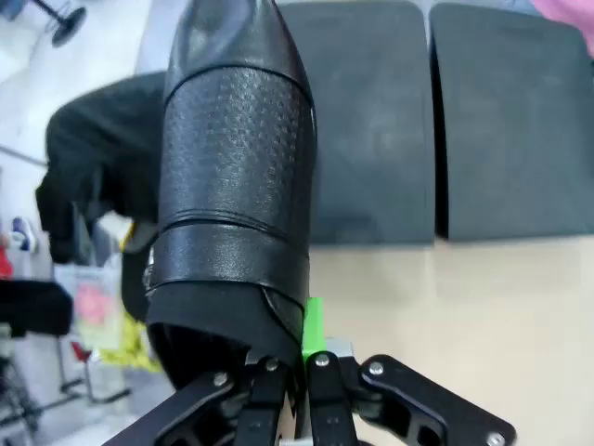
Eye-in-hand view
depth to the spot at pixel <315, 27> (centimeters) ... 30.2
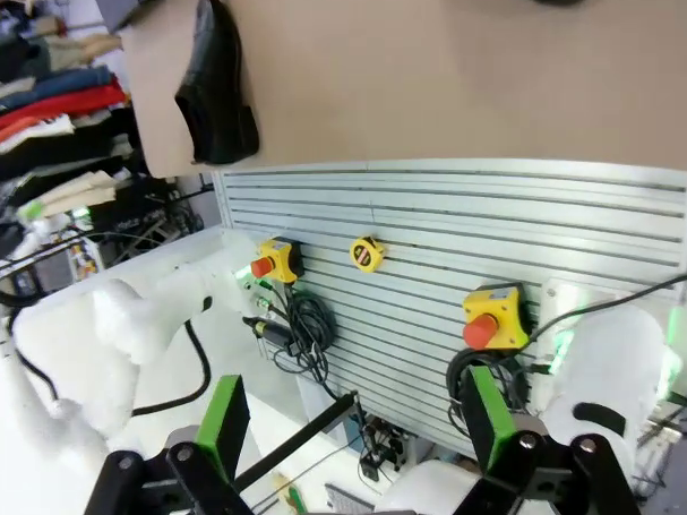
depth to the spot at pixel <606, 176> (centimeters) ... 40.7
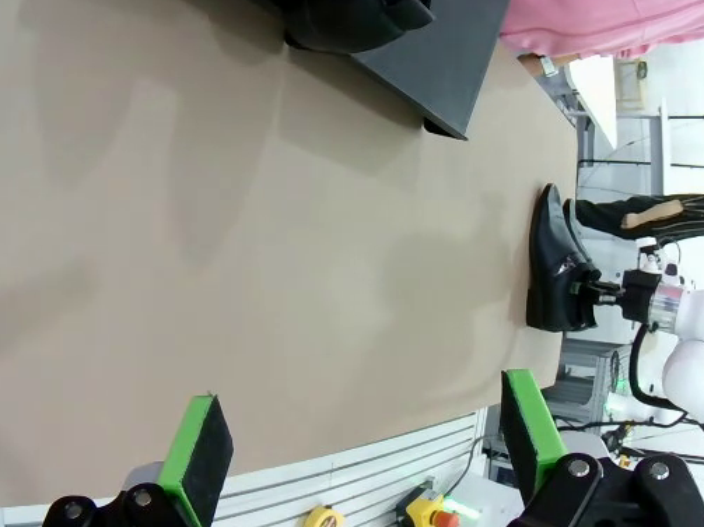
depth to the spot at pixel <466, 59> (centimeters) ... 50.2
